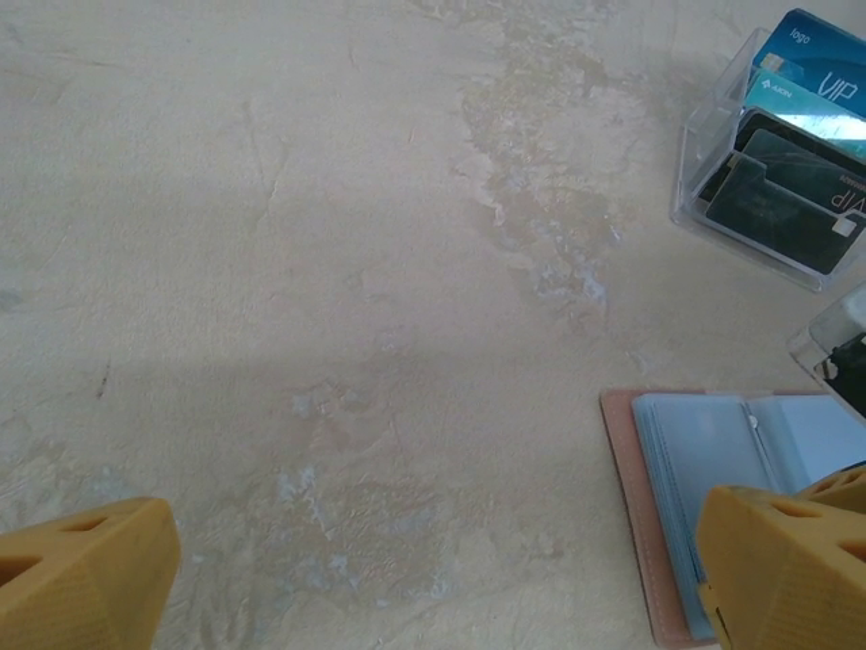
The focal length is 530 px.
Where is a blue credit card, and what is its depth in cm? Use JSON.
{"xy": [799, 107], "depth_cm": 30.3}
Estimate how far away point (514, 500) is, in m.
0.214
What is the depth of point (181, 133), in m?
0.252
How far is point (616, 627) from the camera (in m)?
0.201
